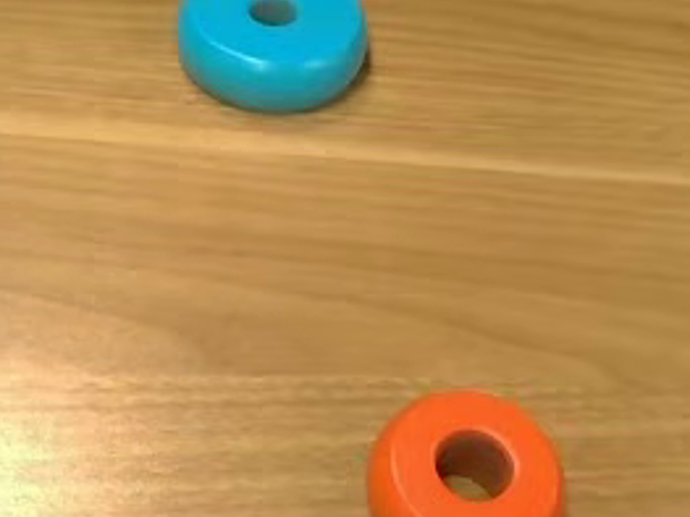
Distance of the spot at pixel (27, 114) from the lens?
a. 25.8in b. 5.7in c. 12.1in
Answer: c
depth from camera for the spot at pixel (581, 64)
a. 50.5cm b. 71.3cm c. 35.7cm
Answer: c
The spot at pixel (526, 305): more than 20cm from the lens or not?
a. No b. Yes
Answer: b
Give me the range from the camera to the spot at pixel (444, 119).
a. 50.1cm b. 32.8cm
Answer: b
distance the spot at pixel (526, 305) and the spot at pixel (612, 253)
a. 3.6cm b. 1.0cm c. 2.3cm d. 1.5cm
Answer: a
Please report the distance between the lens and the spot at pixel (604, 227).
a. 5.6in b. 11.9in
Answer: b
